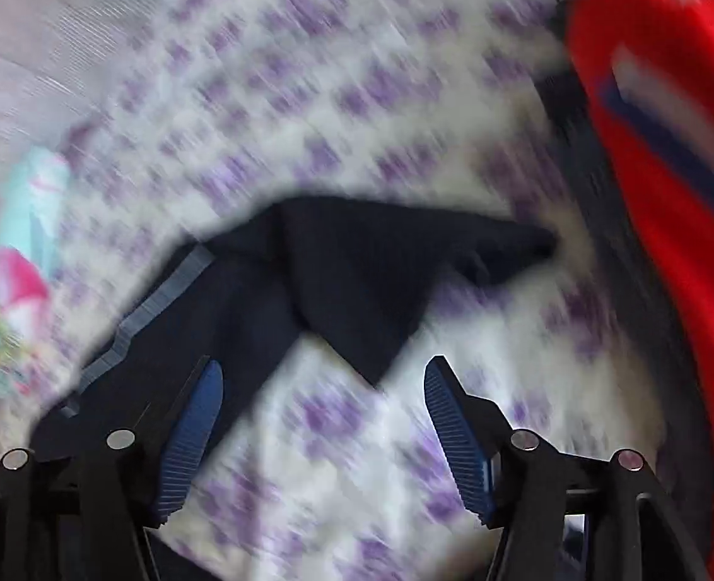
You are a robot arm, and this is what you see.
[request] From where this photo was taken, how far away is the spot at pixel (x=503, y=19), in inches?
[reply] 10.0 inches.
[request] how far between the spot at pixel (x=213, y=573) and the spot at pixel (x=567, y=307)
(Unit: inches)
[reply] 11.6 inches.
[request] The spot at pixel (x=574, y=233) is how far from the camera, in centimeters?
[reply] 19.1 centimeters.
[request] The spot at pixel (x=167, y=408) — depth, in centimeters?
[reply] 8.0 centimeters.
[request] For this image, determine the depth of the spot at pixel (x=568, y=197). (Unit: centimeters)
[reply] 19.9 centimeters.
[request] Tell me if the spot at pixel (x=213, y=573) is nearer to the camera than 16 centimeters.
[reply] Nope.
